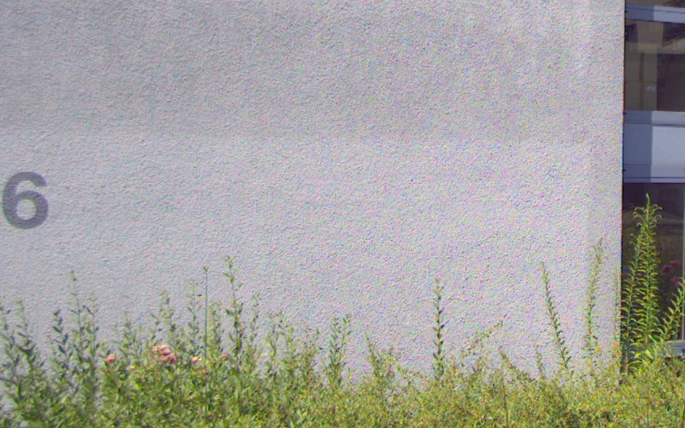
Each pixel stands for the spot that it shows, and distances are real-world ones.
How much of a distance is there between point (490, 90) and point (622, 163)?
5.14ft

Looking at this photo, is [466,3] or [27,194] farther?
[466,3]

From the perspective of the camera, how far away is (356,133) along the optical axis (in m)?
6.29

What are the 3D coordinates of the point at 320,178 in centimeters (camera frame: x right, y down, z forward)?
(-16, -29, 628)

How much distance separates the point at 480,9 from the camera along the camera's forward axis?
6361 mm

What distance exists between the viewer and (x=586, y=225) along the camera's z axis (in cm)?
667

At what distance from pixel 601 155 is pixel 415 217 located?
6.12 ft

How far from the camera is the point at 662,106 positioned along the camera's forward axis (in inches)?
275

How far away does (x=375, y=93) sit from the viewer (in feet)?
20.6

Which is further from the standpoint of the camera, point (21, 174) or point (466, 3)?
point (466, 3)

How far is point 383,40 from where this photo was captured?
625cm

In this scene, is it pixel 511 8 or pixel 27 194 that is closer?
pixel 27 194

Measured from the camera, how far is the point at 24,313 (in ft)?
19.5

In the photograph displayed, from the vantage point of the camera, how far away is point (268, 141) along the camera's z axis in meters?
6.19

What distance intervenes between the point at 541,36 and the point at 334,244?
256 cm

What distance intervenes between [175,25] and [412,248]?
2525 mm

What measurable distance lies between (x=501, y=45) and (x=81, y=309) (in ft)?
12.8

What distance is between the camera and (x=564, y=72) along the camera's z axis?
6517mm

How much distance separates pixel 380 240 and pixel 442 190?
679mm

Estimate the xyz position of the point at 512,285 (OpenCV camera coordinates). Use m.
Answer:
(1.52, 0.62, 6.58)

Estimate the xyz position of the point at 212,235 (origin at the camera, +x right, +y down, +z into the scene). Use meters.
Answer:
(-0.98, 0.16, 6.16)
